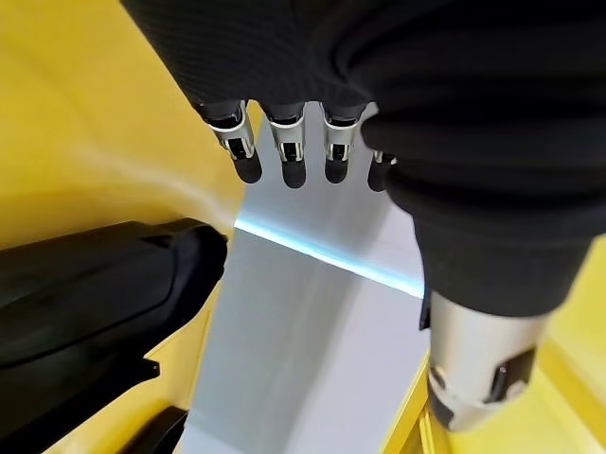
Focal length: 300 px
Q1. How far does the camera sit from pixel (384, 317)? Answer in meters. Number only.
A1. 0.781

Q2. Pixel (384, 317) is how far from pixel (266, 95)? Answer in meters. Number only.
A2. 0.766

Q3. How much distance separates the camera from pixel (299, 127)? Answer in meters. Number only.
A3. 0.160

Q4. I'd like the distance from the camera to pixel (266, 95). Answer in meters. Number only.
A4. 0.083

Q5. Tell me the distance between the camera and pixel (303, 235). Answer in meters. Number only.
A5. 0.749

